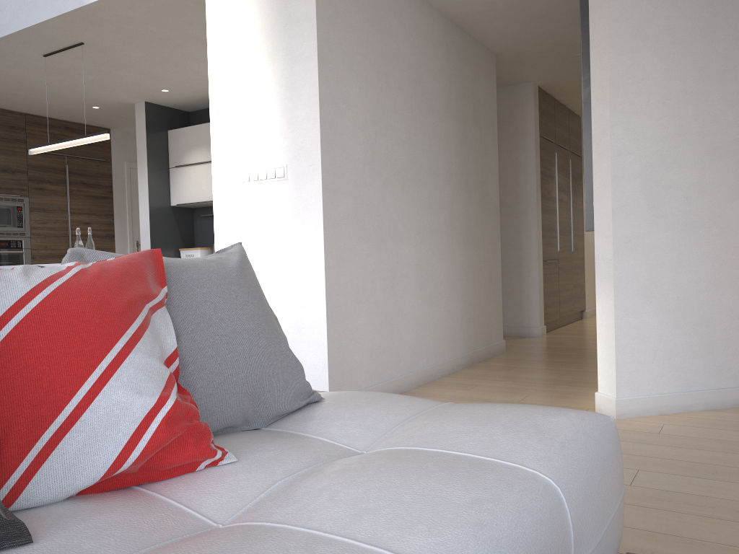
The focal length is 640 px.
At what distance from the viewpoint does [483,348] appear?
4.98 meters

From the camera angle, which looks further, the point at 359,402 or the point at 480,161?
the point at 480,161

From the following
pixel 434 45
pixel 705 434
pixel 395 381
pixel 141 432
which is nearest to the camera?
pixel 141 432

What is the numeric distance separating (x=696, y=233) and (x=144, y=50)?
413 cm

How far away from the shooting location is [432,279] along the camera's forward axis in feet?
14.0

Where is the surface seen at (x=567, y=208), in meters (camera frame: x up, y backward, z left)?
(0.78, -7.28, -2.25)

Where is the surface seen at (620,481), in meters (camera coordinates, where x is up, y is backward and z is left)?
(-0.47, -1.46, -0.57)

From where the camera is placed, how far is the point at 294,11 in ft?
10.6

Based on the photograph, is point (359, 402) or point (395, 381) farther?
point (395, 381)

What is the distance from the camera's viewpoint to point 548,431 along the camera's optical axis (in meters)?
1.33

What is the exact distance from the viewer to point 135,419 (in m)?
1.05

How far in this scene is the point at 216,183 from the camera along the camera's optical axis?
11.7 ft

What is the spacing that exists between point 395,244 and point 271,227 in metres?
0.81

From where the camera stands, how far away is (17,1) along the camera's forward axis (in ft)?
14.8

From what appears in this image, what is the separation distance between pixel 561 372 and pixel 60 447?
3821 millimetres

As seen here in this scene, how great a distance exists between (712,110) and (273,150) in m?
2.22

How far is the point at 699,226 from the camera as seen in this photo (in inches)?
125

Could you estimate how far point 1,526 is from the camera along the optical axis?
2.70ft

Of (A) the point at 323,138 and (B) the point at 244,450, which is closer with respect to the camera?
(B) the point at 244,450

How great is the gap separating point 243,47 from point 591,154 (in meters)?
1.91

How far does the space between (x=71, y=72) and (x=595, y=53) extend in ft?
14.5

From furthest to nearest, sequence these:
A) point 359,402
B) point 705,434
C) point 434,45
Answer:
point 434,45
point 705,434
point 359,402

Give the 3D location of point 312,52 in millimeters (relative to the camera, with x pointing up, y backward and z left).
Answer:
(1122, -3193, 283)
